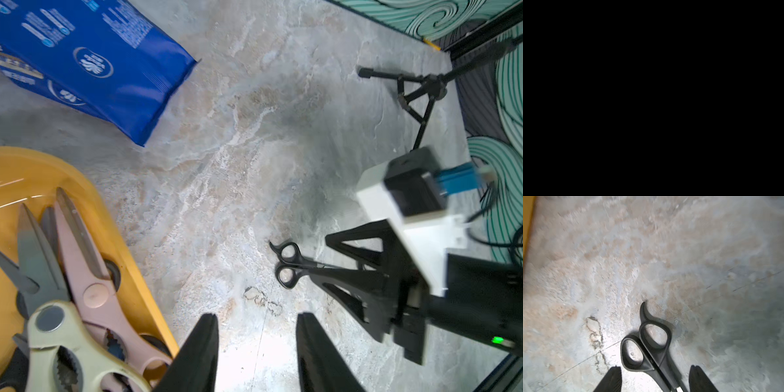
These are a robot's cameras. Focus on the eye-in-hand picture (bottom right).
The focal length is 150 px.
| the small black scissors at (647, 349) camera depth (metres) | 0.14 |
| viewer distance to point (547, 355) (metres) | 0.16 |
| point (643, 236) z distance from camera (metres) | 0.14 |
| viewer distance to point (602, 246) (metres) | 0.14 |
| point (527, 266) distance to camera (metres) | 0.16 |
